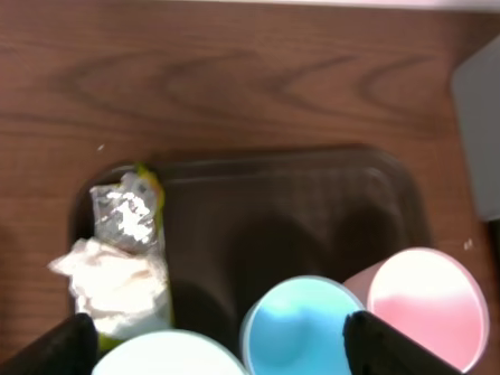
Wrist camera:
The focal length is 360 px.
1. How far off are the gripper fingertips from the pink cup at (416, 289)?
8.3 in
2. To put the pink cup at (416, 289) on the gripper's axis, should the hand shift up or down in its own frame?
down
